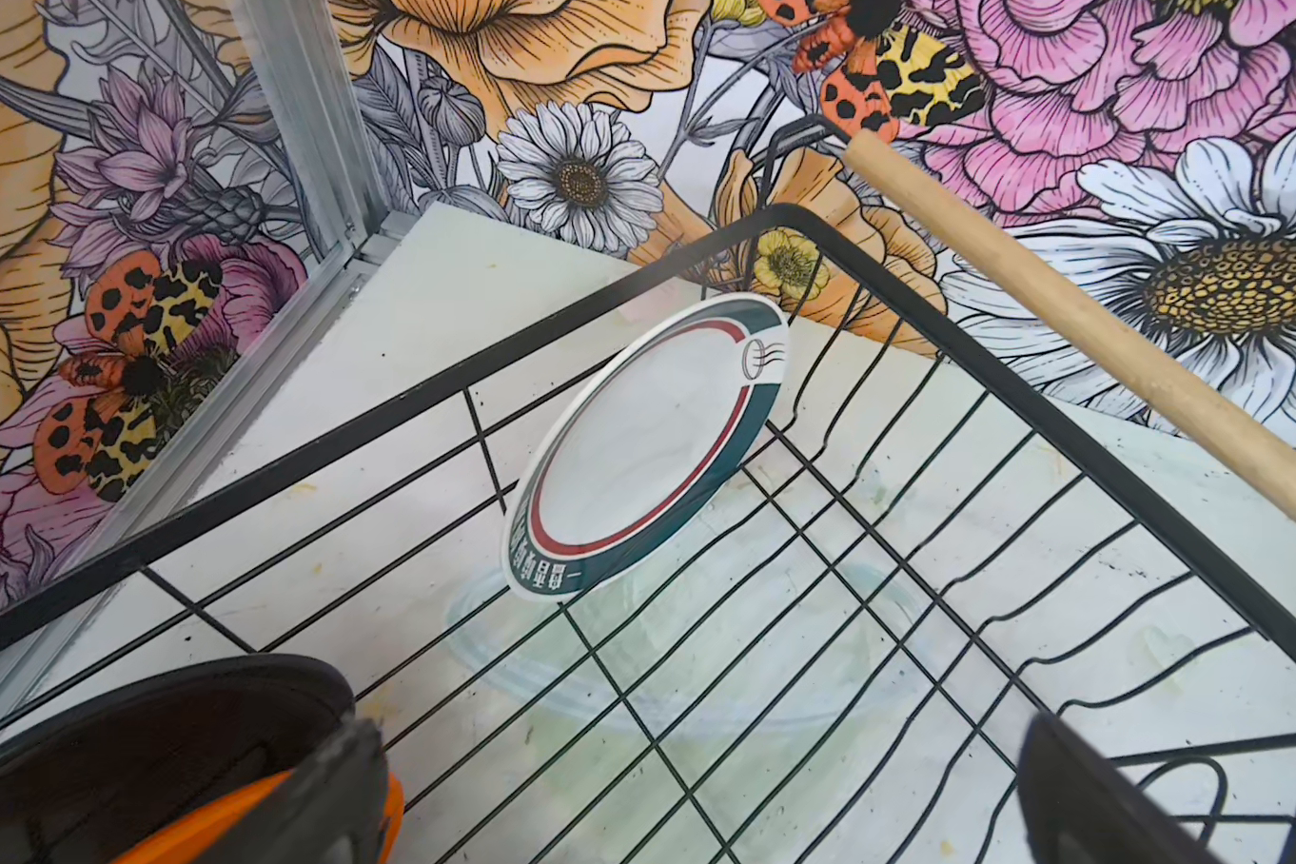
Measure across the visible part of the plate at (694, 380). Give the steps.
Actual size ≈ 17.5 cm
Edges: (508, 581), (780, 309)
Size in the image = √((780 − 508)² + (581 − 309)²) = 385 px
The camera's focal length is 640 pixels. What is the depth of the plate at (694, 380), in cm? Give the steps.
Depth = focal length × actual size ÷ size in the image = 640 × 17.5 ÷ 385 = 29.1 cm
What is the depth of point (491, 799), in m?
0.308
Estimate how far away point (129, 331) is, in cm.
38.5
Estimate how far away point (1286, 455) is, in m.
0.230
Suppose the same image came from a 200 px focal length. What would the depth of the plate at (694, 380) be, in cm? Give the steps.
Depth = focal length × actual size ÷ size in the image = 200 × 17.5 ÷ 385 = 9.1 cm
